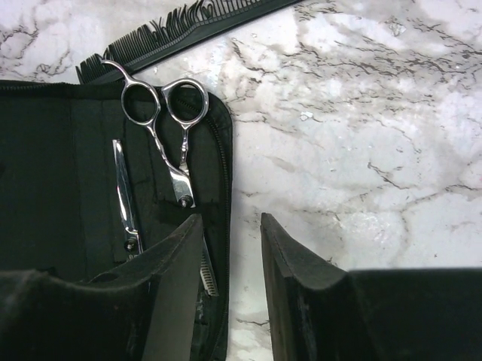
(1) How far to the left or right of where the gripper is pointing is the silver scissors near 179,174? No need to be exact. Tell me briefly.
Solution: About 3 centimeters left, I think.
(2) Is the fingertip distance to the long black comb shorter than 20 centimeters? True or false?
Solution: true
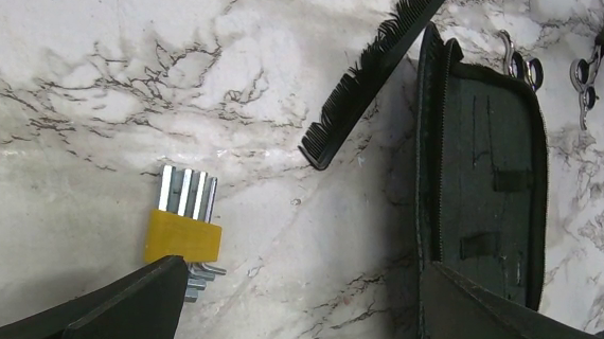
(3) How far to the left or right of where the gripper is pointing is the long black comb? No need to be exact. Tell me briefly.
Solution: About 3 centimeters right, I think.
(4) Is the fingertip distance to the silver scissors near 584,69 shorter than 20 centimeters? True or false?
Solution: false
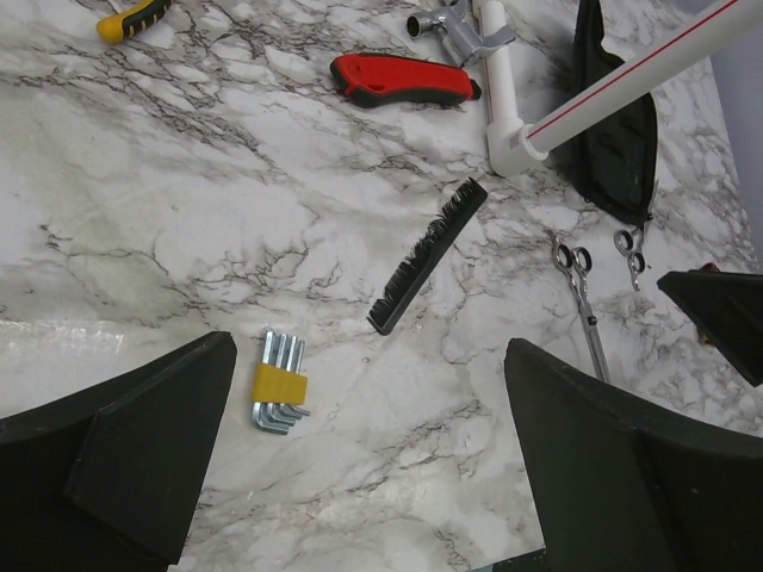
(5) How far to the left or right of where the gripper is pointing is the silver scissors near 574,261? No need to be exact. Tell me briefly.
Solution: About 19 centimeters right, I think.
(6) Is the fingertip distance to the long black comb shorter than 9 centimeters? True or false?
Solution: false
